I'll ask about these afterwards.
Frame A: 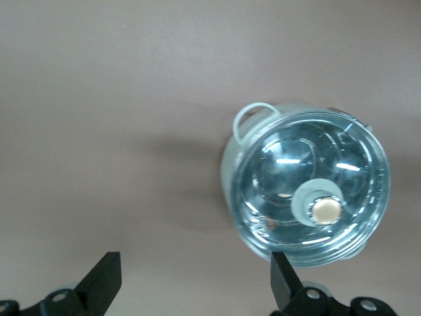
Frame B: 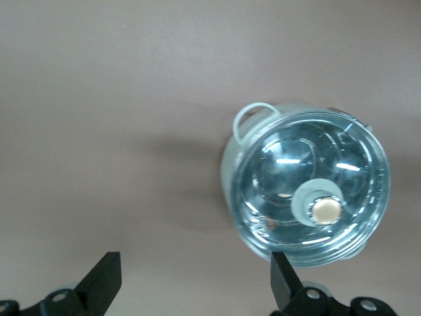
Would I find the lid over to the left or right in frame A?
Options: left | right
right
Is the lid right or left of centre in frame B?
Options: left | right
right
